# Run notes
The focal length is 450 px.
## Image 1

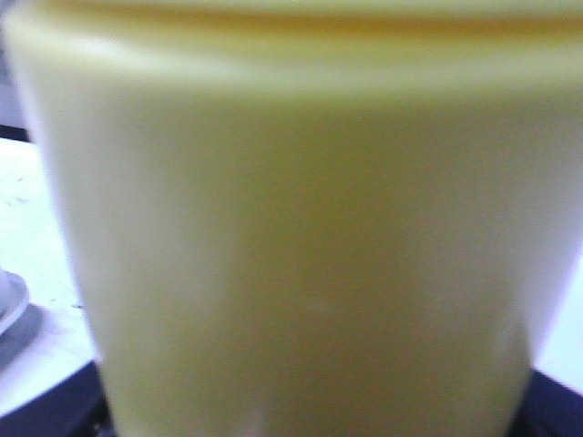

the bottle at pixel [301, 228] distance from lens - 47 mm
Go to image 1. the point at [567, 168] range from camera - 73 mm
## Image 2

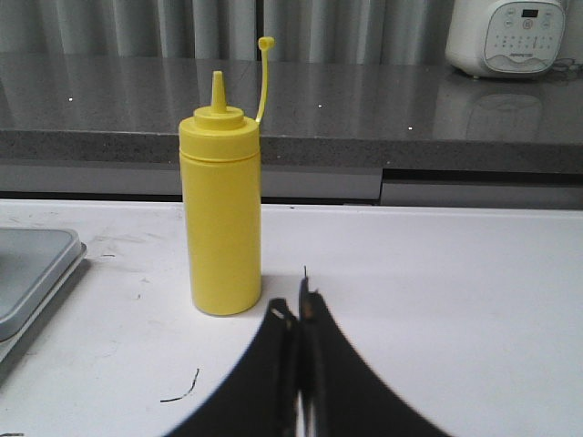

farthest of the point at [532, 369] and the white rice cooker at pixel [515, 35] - the white rice cooker at pixel [515, 35]
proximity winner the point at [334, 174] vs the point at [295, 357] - the point at [295, 357]
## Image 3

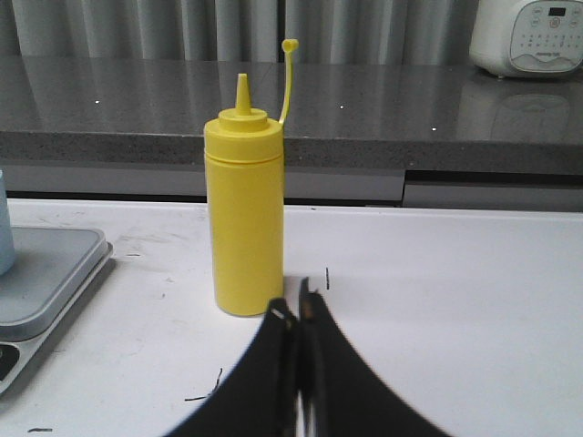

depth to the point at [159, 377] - 333 mm
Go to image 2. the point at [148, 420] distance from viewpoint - 297 mm
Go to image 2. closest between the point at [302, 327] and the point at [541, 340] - the point at [302, 327]
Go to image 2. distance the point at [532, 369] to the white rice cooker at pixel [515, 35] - 750 mm
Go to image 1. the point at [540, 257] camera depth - 88 mm
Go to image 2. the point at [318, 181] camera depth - 592 mm
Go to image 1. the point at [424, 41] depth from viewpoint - 76 mm
